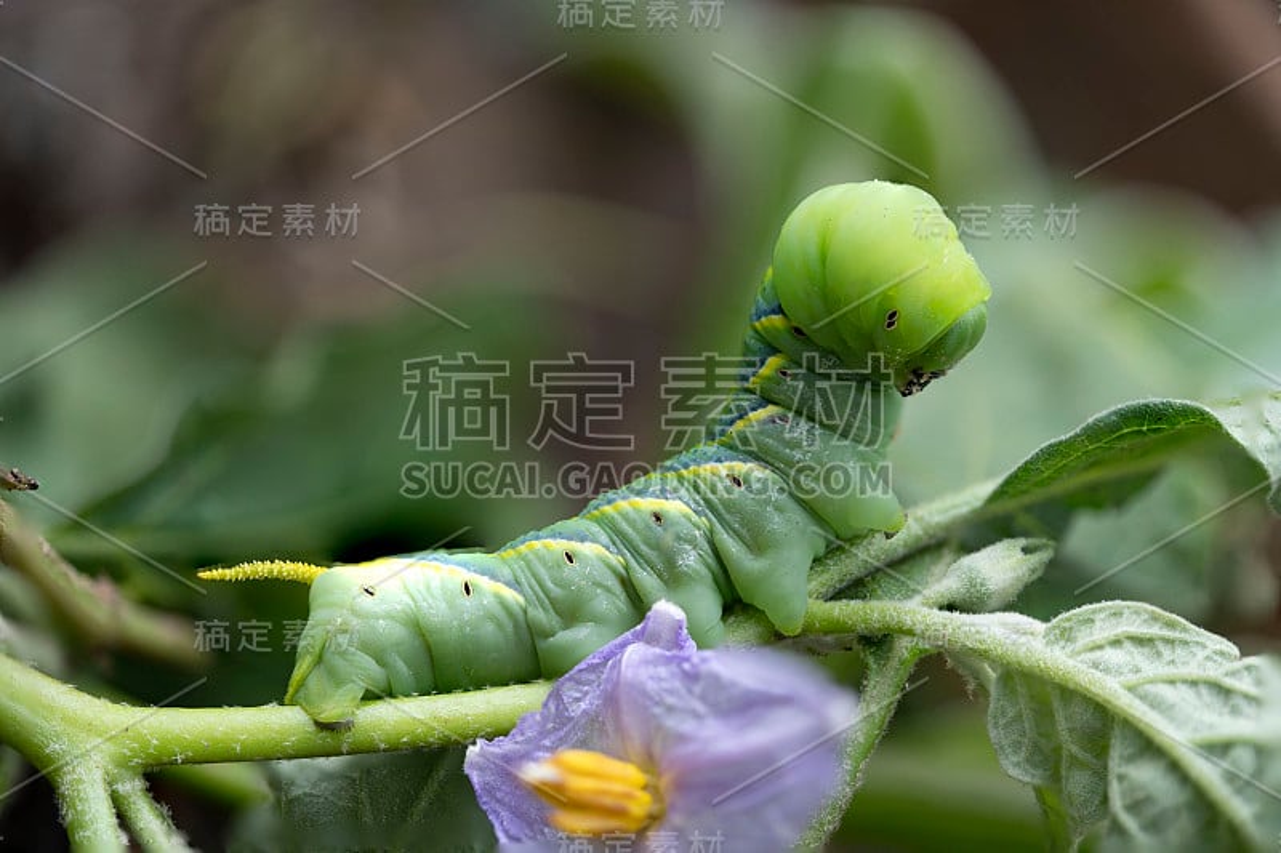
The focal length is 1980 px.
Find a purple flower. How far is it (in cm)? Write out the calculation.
Location: (670, 749)
Edge pixels: (468, 772), (852, 724)
Size in the image = sqrt((852 - 468)**2 + (772 - 724)**2) = 387 px
True size ~ 3.1 cm
Distance from the camera = focal length * true size / size in the image = 1980 * 3.1 / 387 = 15.9 cm
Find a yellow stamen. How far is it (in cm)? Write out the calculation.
Location: (593, 792)
Edge pixels: (519, 773), (660, 810)
Size in the image = sqrt((660 - 519)**2 + (810 - 773)**2) = 146 px
True size ~ 1.2 cm
Distance from the camera = focal length * true size / size in the image = 1980 * 1.2 / 146 = 16.3 cm
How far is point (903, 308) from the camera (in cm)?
17.4
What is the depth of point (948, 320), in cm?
17.5
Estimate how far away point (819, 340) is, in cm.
18.4
